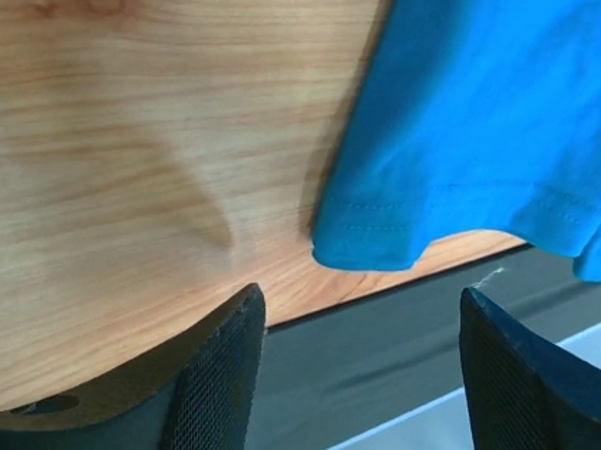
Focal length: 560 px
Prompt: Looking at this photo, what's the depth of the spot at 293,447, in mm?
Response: around 265 millimeters

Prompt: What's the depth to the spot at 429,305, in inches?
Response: around 8.9 inches

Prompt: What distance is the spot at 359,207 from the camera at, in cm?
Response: around 14.7 centimeters

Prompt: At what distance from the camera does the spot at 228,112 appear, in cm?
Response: around 12.1 centimeters

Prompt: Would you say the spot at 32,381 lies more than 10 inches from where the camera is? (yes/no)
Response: no

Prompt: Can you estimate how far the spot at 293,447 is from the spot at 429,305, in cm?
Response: around 9.8 centimeters

